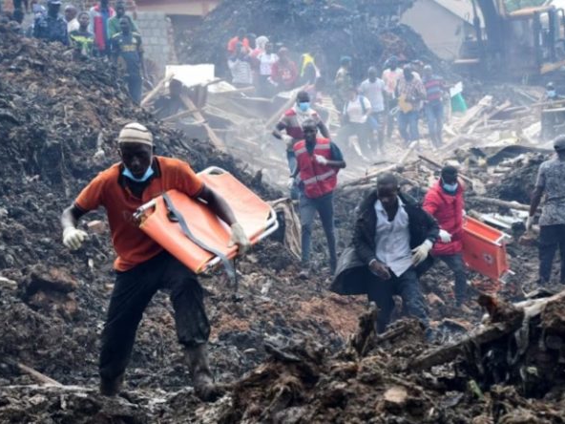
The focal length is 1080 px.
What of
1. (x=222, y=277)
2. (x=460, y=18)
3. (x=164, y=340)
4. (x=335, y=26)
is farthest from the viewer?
(x=460, y=18)

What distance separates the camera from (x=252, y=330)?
32.8 ft

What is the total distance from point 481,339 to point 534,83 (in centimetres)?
3093

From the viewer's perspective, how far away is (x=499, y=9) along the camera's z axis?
116 ft

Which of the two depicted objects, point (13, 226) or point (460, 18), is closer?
point (13, 226)

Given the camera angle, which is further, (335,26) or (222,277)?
(335,26)

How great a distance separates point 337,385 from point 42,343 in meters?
3.91

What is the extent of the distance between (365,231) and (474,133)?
19.5 metres

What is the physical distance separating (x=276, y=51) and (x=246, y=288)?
66.8 feet

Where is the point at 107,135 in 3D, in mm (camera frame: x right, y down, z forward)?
(-2573, -1129, 15807)

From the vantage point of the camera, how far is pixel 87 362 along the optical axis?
28.8 feet

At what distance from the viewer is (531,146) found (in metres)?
21.0

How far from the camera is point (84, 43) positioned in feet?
69.1

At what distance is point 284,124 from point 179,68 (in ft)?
34.5

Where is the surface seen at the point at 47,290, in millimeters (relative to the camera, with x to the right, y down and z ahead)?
(-2178, 729, 9953)

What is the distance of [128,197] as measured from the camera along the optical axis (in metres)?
6.99

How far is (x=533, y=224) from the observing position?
48.1ft

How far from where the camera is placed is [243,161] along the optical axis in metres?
21.7

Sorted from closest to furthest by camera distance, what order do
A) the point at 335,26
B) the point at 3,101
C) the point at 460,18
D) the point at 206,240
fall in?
the point at 206,240
the point at 3,101
the point at 335,26
the point at 460,18

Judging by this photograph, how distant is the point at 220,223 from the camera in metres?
7.28

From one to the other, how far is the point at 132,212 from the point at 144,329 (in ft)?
9.15

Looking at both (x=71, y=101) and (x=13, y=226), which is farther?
(x=71, y=101)

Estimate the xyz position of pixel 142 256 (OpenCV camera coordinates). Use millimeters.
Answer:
(-912, 289, 7018)
